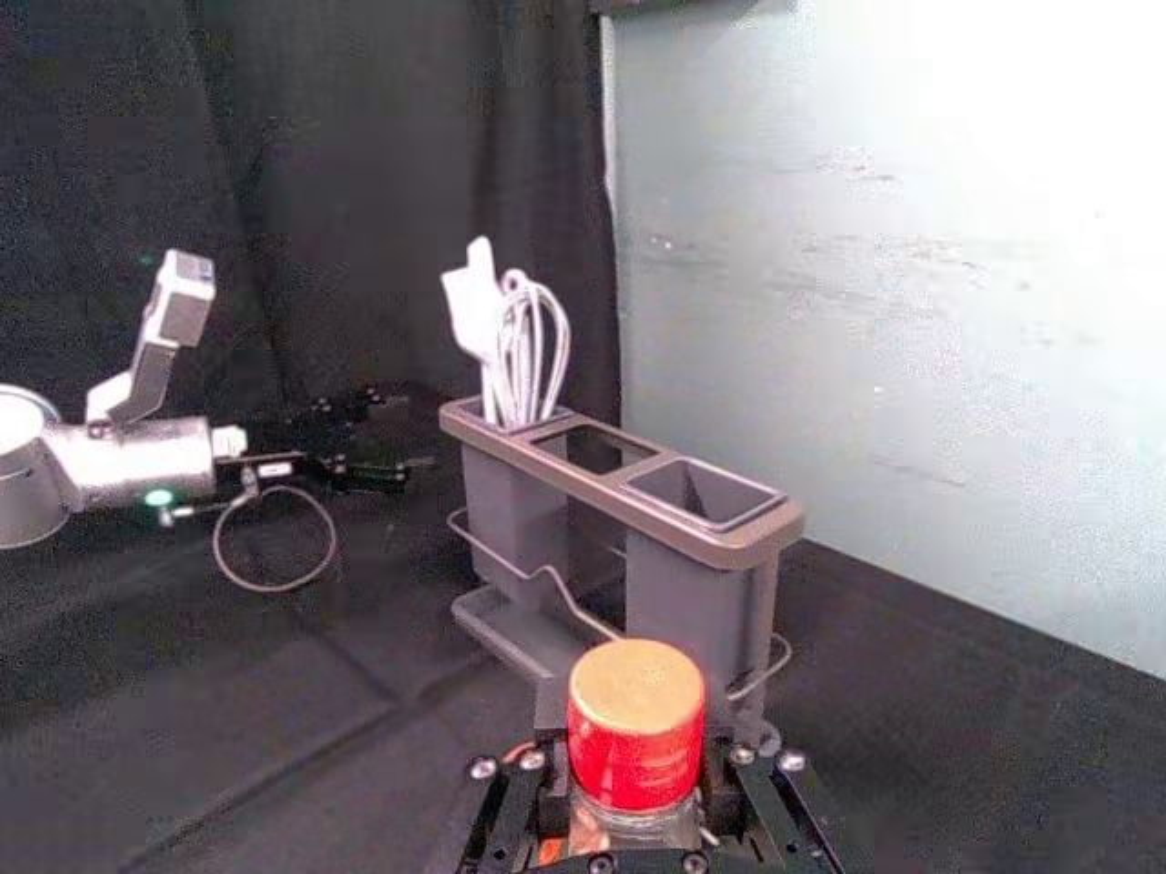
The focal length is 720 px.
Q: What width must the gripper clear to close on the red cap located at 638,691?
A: Best guess: 2.3 cm.
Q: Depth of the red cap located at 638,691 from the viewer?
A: Roughly 12.8 cm.
